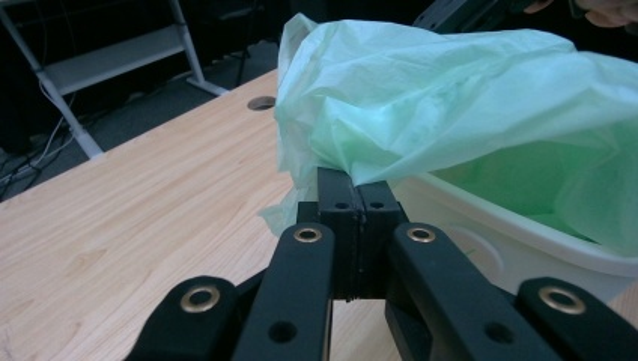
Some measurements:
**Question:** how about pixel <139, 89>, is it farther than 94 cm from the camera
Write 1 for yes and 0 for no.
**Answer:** 1

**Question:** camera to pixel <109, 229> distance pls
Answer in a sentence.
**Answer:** I'd estimate 34.9 cm.

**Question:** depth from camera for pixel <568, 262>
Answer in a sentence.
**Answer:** Pixel <568, 262> sits about 10.0 cm away.

